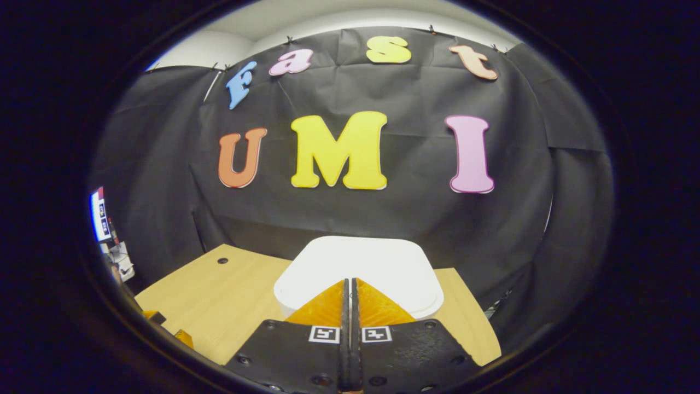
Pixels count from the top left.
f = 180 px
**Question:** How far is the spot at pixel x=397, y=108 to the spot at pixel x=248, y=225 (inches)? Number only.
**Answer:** 31.1

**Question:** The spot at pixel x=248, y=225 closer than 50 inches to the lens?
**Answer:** yes

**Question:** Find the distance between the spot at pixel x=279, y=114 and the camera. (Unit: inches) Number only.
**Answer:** 22.5

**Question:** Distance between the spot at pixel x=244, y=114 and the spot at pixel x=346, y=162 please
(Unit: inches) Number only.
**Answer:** 22.5

